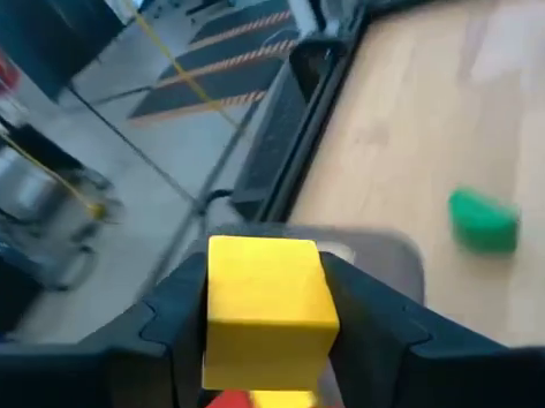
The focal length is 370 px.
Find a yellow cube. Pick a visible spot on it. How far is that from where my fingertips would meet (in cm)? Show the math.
Where the fingertips would meet: pixel (262, 276), depth ≈ 11.0 cm
Yellow cube: pixel (267, 302), depth ≈ 8.6 cm
Ahead = object depth - fingertip depth = 8.6 - 11.0 = -2.4 cm
Right of the fingertips ≈ -0.1 cm
Down from the fingertips ≈ 0.2 cm
Total distance = √(ahead² + right² + down²) = √((-2.4)² + (-0.1)² + 0.2²) = 2.4 cm
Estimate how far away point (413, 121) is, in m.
0.33
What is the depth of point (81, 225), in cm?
245.0
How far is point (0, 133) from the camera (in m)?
2.69
